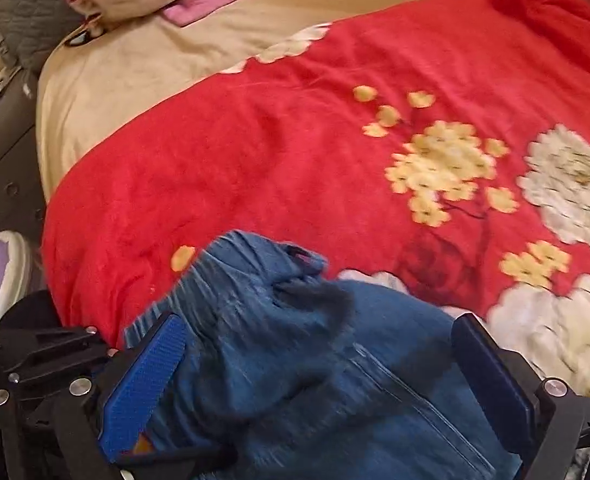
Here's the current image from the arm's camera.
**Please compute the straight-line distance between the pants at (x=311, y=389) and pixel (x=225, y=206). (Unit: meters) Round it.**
0.13

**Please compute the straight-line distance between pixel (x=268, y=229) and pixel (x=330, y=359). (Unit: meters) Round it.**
0.10

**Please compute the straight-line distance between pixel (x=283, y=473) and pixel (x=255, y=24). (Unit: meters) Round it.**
0.45

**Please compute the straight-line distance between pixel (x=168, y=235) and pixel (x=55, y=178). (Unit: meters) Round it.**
0.20

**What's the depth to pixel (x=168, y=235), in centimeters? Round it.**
21

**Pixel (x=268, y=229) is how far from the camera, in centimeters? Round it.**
20

